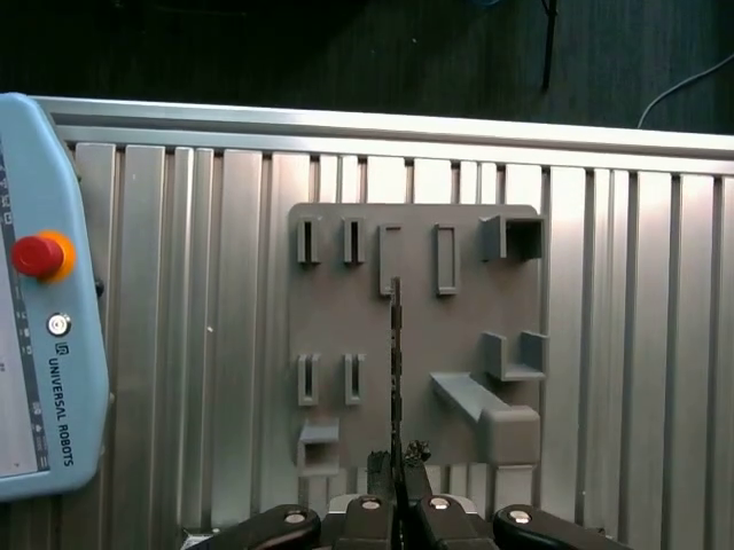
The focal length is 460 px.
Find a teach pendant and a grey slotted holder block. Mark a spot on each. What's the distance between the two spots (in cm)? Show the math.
Teach pendant: pixel (46, 298), depth ~ 32.5 cm
Grey slotted holder block: pixel (345, 311), depth ~ 37.2 cm
Offset across the image ~ 21.5 cm
Depth offset = 37.2 - 32.5 = 4.7 cm
Straight-line distance = sqrt(offset across the image**2 + depth offset**2) = sqrt(21.5**2 + 4.7**2) = 22.0 cm
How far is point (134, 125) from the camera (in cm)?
37.1
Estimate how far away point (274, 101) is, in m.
1.183
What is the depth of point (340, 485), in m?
0.379
